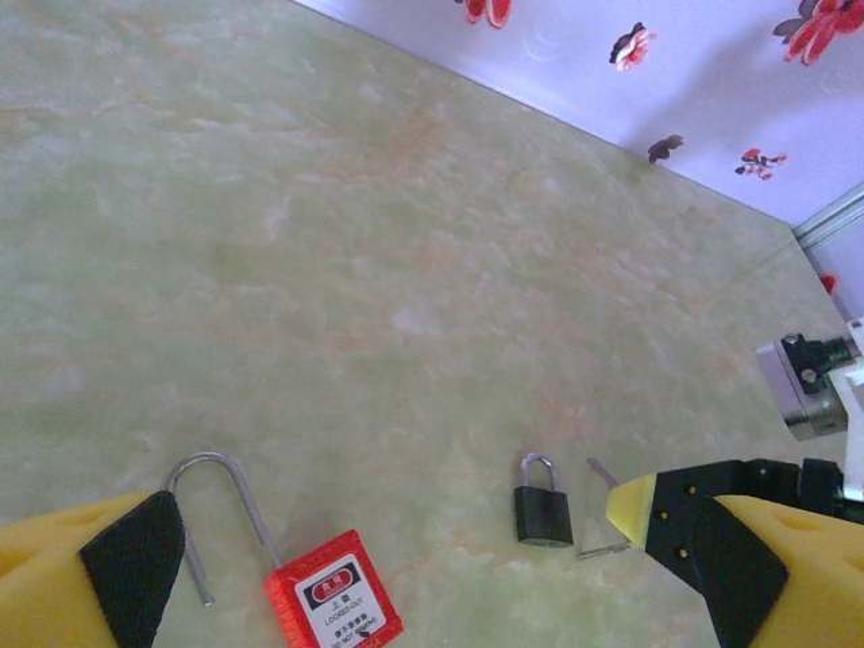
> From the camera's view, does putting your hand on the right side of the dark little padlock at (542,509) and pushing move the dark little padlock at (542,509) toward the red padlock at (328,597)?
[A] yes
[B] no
A
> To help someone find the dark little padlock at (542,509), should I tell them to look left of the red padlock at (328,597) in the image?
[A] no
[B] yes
A
